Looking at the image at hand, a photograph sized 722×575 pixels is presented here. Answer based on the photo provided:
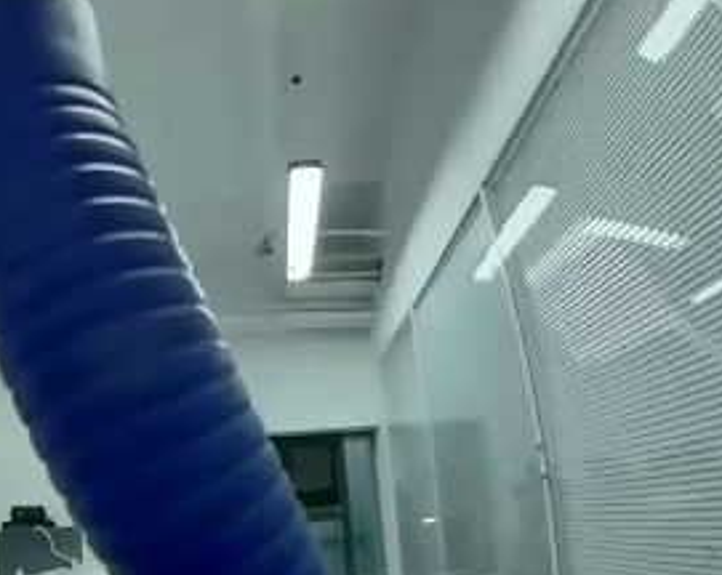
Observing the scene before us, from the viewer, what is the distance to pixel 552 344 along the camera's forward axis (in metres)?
1.44

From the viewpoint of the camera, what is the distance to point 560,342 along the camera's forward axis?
4.565 ft

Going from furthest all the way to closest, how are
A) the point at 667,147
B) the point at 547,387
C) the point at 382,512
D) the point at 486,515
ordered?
the point at 382,512
the point at 486,515
the point at 547,387
the point at 667,147

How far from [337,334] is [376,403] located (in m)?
0.88

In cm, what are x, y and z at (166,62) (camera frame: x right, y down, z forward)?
(-121.5, -154.0, 246.2)

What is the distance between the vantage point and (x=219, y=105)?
282.6 centimetres

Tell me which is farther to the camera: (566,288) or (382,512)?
(382,512)

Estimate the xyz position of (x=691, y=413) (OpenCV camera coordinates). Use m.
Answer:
(0.843, 0.260, 0.825)

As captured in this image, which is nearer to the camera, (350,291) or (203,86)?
(203,86)

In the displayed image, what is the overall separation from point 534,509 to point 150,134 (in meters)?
3.40

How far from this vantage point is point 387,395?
3768 millimetres

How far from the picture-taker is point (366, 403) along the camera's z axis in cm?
409.5

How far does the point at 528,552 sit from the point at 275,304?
3415 mm

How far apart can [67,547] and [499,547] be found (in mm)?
2485

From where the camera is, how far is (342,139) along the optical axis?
335.8cm

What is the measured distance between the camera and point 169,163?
10.207 feet

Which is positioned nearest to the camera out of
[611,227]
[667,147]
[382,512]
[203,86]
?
[667,147]

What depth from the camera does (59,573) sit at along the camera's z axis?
4.610 ft

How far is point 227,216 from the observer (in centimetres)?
373.0

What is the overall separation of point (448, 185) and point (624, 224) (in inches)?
52.14

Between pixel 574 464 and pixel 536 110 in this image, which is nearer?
pixel 574 464

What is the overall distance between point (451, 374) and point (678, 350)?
1.51 m

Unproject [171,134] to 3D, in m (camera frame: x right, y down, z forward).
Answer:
(-1.380, -1.213, 2.911)
